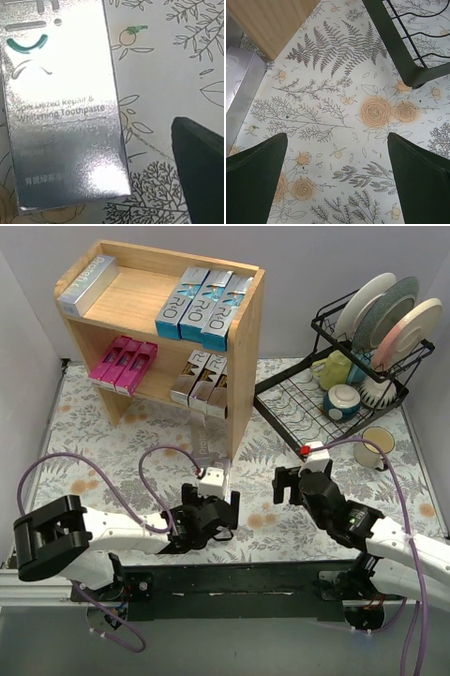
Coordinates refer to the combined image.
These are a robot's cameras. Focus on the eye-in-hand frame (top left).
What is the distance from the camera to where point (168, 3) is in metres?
0.194

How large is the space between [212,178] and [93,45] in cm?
6.4

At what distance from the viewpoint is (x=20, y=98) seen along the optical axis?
0.461ft

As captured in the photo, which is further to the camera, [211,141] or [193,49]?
[193,49]

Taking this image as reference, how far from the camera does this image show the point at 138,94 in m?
0.189

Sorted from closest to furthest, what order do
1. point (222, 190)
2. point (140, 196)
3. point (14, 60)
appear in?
point (222, 190) < point (14, 60) < point (140, 196)

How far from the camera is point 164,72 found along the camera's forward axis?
0.631ft

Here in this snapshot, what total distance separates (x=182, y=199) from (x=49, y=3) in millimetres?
111

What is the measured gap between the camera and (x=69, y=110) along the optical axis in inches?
5.67

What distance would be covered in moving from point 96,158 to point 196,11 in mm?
98

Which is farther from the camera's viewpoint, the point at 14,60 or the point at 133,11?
the point at 133,11

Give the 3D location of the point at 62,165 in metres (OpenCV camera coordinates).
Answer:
(-0.018, 0.019, 0.143)

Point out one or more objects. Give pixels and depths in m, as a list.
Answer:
- silver toothpaste box (47, 17): 0.144 m

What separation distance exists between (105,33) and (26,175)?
6.1cm

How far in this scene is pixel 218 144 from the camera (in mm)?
118

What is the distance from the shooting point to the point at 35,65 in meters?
0.142

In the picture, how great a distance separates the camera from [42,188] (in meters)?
0.141

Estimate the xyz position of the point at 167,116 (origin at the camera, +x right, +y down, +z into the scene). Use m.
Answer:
(0.026, 0.002, 0.192)
